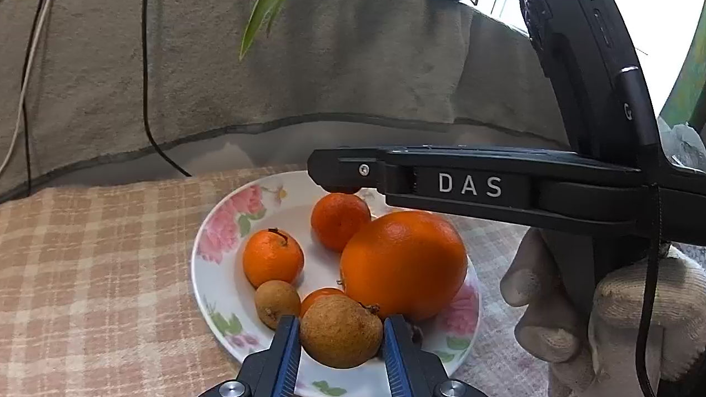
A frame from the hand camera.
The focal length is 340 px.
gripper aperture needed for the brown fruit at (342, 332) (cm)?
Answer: 2.8 cm
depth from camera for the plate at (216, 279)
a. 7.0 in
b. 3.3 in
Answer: a
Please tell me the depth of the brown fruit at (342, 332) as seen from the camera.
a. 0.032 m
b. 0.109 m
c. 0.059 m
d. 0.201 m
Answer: b
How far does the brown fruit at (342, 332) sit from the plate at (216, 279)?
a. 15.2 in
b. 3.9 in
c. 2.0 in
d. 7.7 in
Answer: b
